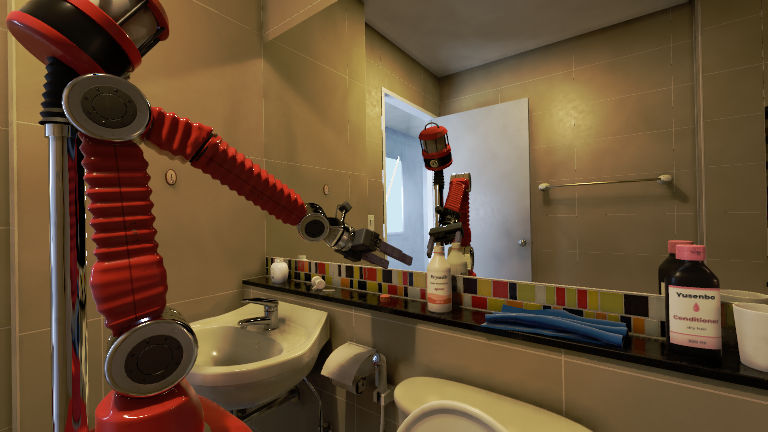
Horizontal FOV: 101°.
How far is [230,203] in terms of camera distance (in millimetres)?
1384

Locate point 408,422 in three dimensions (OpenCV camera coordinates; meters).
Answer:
(0.050, 0.425, 0.653)

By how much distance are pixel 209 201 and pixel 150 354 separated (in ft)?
3.043

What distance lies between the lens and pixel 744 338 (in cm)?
54.5

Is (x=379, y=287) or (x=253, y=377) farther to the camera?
(x=379, y=287)

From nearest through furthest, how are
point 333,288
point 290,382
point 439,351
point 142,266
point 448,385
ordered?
point 142,266 < point 448,385 < point 439,351 < point 290,382 < point 333,288

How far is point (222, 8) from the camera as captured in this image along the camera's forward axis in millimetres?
1372

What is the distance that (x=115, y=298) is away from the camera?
48.9 cm

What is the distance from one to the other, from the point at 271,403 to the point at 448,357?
27.72 inches

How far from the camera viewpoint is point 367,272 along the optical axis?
114.3 centimetres

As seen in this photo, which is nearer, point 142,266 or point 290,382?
point 142,266

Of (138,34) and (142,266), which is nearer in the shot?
(142,266)

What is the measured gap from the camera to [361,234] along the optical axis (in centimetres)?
76.5

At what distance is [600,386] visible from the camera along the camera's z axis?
0.641 m

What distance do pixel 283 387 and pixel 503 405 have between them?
23.64 inches

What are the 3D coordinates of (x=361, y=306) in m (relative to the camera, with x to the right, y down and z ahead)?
(-0.071, 0.287, 1.004)

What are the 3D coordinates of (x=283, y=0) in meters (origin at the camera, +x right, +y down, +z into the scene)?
(-0.454, -0.973, 1.431)

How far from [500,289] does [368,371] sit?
1.582 feet

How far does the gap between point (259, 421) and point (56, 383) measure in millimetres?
994

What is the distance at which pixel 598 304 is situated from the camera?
0.735m

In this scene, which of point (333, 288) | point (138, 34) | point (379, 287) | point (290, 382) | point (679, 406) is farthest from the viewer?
point (333, 288)

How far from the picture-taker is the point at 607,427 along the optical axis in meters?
0.634

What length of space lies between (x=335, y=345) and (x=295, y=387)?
11.50 inches
